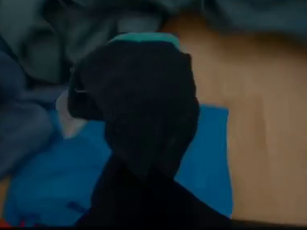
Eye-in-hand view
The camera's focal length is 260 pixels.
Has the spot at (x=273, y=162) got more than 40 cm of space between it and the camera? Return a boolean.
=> false
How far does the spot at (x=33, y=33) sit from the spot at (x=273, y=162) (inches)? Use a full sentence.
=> As the crow flies, the spot at (x=273, y=162) to the spot at (x=33, y=33) is 11.0 in.
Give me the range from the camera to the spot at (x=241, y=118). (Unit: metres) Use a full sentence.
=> The spot at (x=241, y=118) sits 0.301 m from the camera.
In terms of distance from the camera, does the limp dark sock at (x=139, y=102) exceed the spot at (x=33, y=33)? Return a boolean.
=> false
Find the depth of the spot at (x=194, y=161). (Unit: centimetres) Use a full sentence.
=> From the lens, the spot at (x=194, y=161) is about 27.0 cm away.
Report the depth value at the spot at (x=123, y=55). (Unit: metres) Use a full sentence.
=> Relative to the camera, the spot at (x=123, y=55) sits at a depth of 0.122 m.
